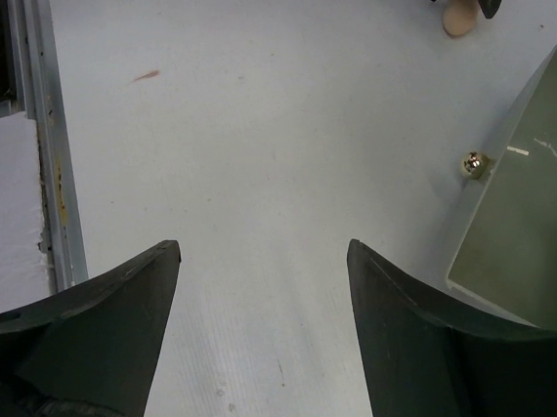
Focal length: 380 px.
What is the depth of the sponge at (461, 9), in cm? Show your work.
Actual span: about 3.4 cm
Edges: (445, 5), (478, 13)
Span in pixels = sqrt((478 - 445)^2 + (13 - 5)^2) = 34 px
Depth = focal length * actual span / span in pixels = 380 * 3.4 / 34 = 38.0 cm
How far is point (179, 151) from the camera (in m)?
0.403
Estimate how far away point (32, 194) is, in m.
0.400
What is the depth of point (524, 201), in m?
0.356
